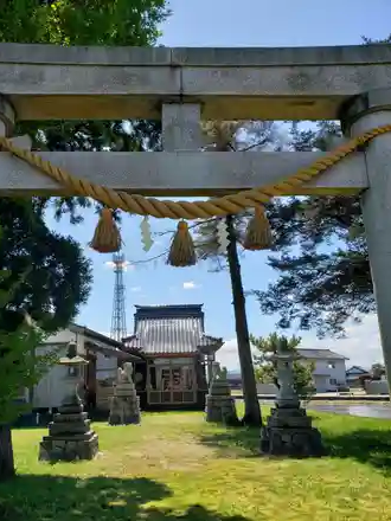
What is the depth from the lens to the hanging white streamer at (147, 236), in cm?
280.5
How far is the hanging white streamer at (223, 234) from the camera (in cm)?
310.7
